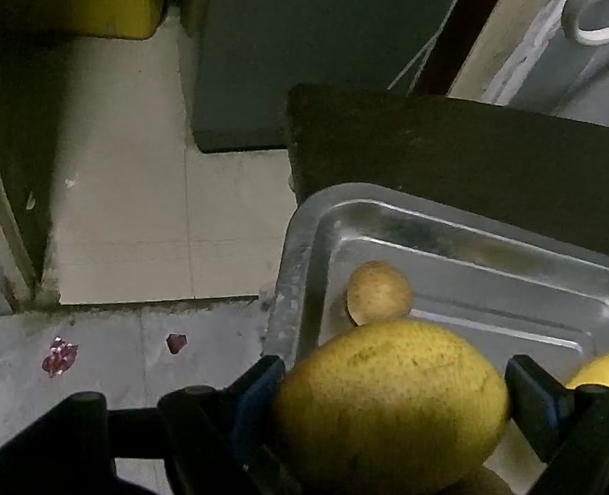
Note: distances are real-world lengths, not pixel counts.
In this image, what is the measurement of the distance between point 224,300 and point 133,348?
21.1cm

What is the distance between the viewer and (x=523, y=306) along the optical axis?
0.23 m

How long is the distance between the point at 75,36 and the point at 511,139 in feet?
4.77

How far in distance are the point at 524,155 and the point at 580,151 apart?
0.06 meters

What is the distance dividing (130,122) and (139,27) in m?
0.35

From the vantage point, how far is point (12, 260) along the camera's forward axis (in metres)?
0.80

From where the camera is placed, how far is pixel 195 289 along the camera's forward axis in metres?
1.03

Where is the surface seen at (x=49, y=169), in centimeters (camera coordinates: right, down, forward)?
(-61.0, -17.9, 109.5)

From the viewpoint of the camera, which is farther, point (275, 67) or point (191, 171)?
point (191, 171)

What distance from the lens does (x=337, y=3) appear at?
92.5 centimetres

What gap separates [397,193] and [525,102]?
0.55 m

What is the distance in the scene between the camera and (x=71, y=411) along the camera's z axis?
0.302 feet

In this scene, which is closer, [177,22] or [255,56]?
[255,56]

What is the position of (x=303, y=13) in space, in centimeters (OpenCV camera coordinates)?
(-1.6, -45.6, 93.3)

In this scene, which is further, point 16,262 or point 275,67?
point 275,67

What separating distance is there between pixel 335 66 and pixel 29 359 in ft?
2.87

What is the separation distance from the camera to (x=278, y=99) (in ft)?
3.67

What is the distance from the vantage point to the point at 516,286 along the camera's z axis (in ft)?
0.79

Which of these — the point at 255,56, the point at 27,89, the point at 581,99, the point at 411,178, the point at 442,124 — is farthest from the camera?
the point at 27,89

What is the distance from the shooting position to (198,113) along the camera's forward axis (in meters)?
1.11

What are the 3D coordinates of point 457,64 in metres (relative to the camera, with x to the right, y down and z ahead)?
(0.218, -0.271, 0.697)

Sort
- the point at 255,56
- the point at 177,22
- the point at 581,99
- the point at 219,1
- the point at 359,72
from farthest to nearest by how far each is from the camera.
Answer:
the point at 177,22
the point at 359,72
the point at 255,56
the point at 219,1
the point at 581,99

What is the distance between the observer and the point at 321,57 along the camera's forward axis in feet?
3.42
